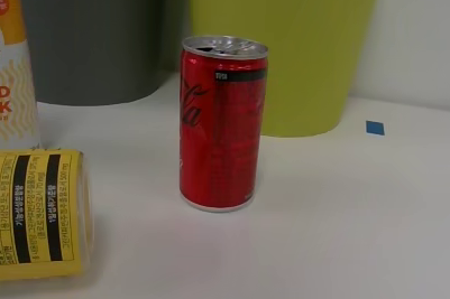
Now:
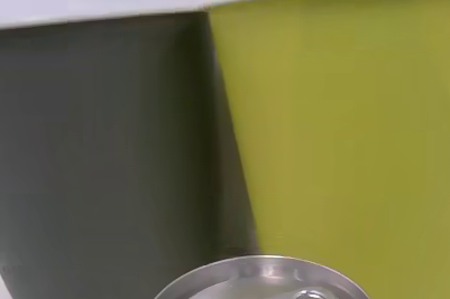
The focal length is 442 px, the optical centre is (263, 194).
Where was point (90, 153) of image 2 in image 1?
out of view
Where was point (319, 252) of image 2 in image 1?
[231, 6]
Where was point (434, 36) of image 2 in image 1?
out of view
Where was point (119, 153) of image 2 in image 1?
out of view
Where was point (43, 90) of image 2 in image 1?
out of view
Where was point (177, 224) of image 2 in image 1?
out of view
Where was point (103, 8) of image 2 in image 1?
out of view
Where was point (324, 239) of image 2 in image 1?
out of view
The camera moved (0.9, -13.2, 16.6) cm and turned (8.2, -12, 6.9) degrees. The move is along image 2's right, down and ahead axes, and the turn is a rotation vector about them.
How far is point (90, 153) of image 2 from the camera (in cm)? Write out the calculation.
Same point in image 1: out of view, so can't triangulate
Depth by eye ≈ 23.3 cm
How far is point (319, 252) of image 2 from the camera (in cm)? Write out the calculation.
Same point in image 1: (231, 6)
Lens distortion: small
With the camera's turn undone = (231, 6) rotated by (-8.2, 12, -6.9) degrees = (305, 76)
Parallax in y = 76 − 252 = -176 px
Pixels from centre = 76 − 194 = -118 px
Depth = (focal length × move down − pixels from centre × move ahead) ÷ parallax = (442 × (-13.2) − (-118) × 16.6) ÷ (-176) = (-5834.4 − (-1958.8)) ÷ (-176) = -3875.6 ÷ (-176) = 22.0 cm
